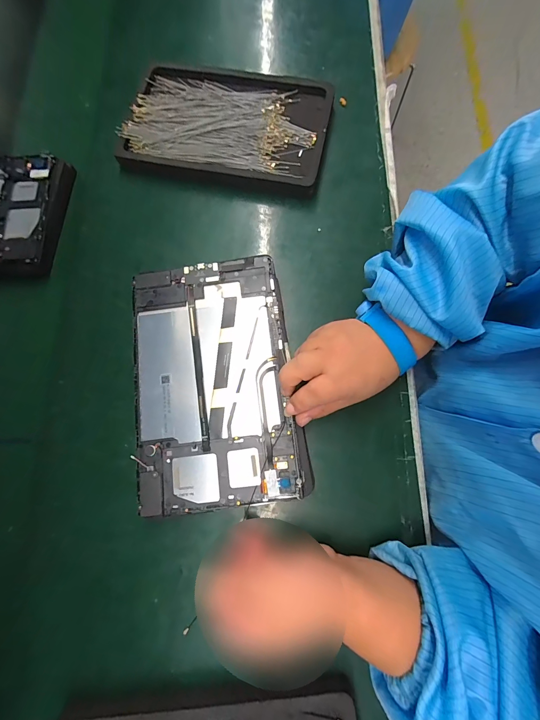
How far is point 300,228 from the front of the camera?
361 millimetres

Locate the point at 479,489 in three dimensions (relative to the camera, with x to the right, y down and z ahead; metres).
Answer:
(0.158, 0.098, 0.231)

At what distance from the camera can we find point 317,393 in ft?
0.852

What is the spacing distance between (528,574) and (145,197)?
49.2 cm

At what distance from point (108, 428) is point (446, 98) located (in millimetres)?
1790

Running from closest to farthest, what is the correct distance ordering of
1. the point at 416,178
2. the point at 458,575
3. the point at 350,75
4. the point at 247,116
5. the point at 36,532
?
1. the point at 458,575
2. the point at 36,532
3. the point at 247,116
4. the point at 350,75
5. the point at 416,178

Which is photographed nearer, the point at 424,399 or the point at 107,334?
the point at 424,399

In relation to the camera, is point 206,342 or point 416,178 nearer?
point 206,342

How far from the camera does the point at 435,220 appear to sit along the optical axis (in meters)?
0.232

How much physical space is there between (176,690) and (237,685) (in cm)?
5.1

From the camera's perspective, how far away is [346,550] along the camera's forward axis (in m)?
0.277

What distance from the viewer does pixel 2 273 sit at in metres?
0.364

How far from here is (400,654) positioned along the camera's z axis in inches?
8.18

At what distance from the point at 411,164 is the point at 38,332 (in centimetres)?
147.4

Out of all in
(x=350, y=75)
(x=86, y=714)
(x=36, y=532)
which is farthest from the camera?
(x=350, y=75)

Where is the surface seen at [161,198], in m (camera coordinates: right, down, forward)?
(-0.132, -0.195, 0.371)

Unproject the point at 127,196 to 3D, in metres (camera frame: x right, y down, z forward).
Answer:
(-0.174, -0.200, 0.375)

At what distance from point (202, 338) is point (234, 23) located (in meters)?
0.478

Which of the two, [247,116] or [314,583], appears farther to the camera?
[247,116]

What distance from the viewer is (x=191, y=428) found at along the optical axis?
11.40 inches

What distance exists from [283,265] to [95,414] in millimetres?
260

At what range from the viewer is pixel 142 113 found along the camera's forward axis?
1.252ft

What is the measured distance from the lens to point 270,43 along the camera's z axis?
0.434 meters
